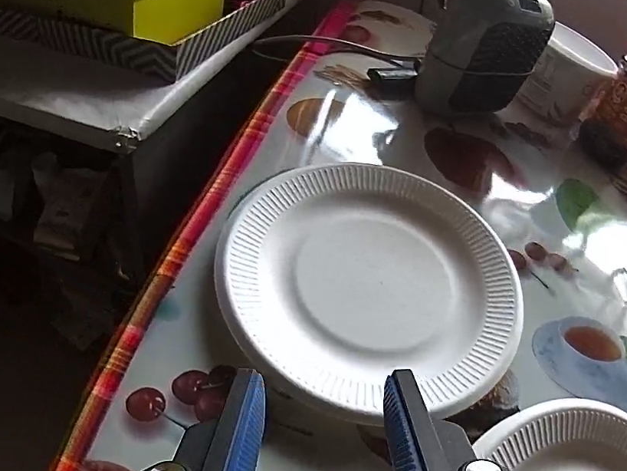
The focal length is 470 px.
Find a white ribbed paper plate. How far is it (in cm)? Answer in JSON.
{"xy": [350, 273], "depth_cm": 26.6}
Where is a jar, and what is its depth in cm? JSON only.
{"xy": [622, 110], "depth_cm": 38.5}
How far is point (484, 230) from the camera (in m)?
0.288
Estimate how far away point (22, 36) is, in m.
0.379
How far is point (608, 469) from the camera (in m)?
0.210
